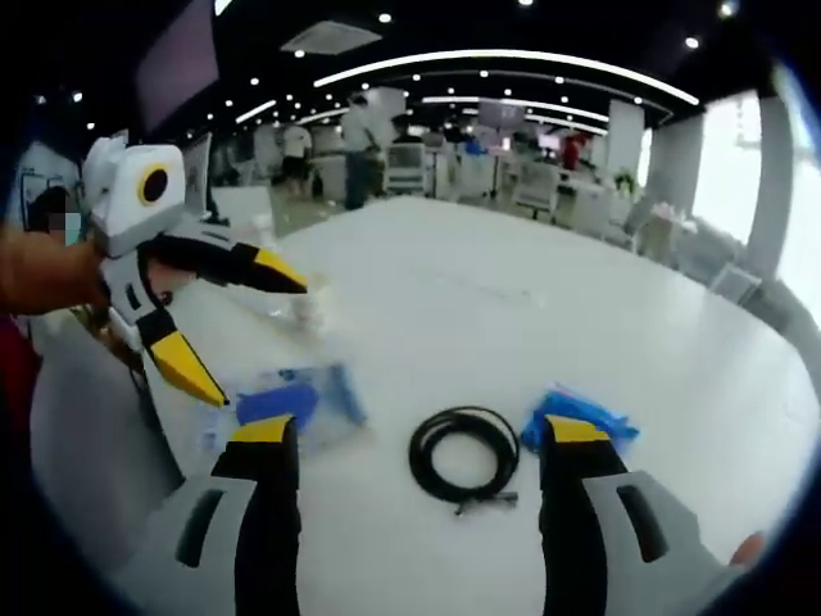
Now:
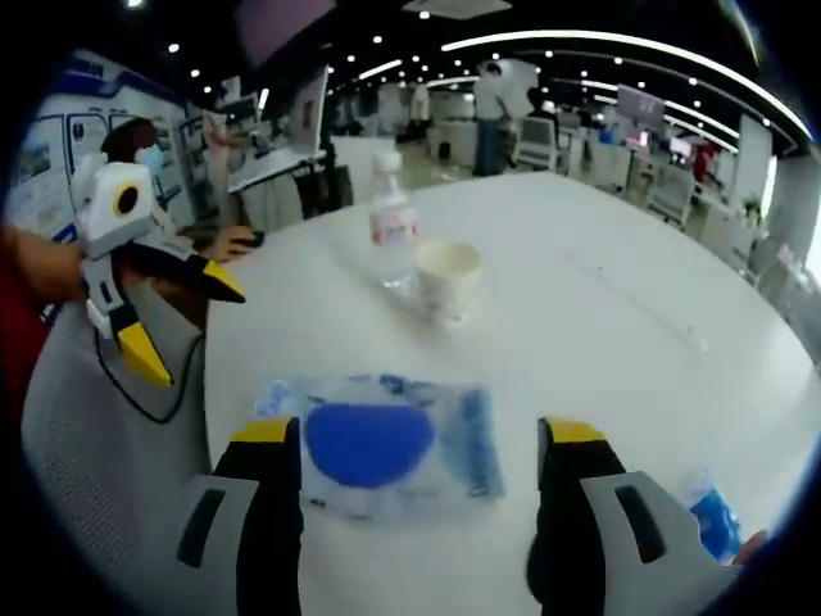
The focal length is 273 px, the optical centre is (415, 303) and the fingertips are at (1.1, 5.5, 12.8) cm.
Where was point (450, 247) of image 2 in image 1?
[311, 275]
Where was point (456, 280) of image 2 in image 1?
[315, 297]
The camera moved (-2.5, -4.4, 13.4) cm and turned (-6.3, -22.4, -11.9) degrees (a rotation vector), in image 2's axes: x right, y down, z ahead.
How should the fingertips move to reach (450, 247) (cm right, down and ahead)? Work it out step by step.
In image 1: (311, 275)
Lens distortion: too large to triangulate
Depth by eye ~ 29.5 cm
Right of the camera ~ 3.9 cm
Down from the camera ~ -6.2 cm
Offset = (right, down, depth) - fingertips = (3.9, -6.2, 29.5) - (1.1, 5.5, 12.8) = (2.8, -11.7, 16.7) cm
If I closed now, would that point be between the fingertips? no
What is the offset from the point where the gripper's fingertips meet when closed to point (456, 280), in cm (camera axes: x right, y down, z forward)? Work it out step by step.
In image 1: (315, 297)
Lens distortion: too large to triangulate
Depth by eye ~ 25.2 cm
Right of the camera = (x - centre x) * depth / focal length = (456 - 415) * 25.2 / 273 = 3.8 cm
Down from the camera = (y - centre y) * depth / focal length = (280 - 303) * 25.2 / 273 = -2.1 cm
Offset = (right, down, depth) - fingertips = (3.8, -2.1, 25.2) - (1.1, 5.5, 12.8) = (2.7, -7.6, 12.4) cm
If I closed now, would that point be between the fingertips? no
